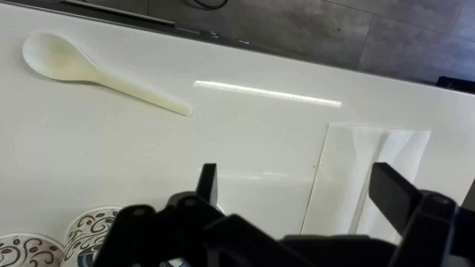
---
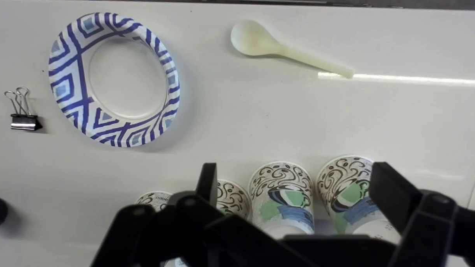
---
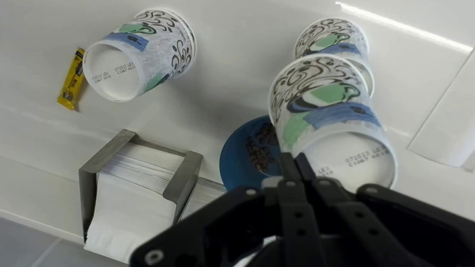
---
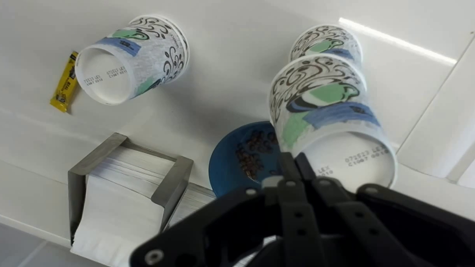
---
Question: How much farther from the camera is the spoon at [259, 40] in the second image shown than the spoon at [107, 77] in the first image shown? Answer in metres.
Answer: 0.057 metres

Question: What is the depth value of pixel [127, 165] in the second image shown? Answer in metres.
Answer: 0.400 metres

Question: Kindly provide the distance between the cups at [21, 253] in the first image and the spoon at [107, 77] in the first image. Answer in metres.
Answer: 0.203 metres

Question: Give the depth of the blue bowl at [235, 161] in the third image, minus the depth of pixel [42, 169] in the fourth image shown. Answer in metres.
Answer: -0.145 metres

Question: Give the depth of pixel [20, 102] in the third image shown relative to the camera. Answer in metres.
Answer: 0.494 metres

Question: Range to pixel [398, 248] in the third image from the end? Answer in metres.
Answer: 0.079 metres

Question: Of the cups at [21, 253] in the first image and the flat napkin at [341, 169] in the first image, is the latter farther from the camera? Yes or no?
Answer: yes

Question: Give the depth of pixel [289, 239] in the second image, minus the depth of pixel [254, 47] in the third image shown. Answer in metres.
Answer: -0.273 metres

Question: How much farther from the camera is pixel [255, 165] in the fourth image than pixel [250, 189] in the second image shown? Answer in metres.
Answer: 0.075 metres

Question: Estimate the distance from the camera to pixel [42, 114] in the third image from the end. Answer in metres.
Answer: 0.386 metres

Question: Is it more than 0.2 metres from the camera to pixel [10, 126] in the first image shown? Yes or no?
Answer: yes

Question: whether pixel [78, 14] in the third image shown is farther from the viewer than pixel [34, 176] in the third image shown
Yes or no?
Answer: no

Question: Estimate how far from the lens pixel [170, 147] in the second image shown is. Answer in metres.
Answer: 0.382 metres

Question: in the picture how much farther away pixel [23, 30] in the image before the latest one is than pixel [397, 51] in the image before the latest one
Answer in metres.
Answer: 0.082 metres

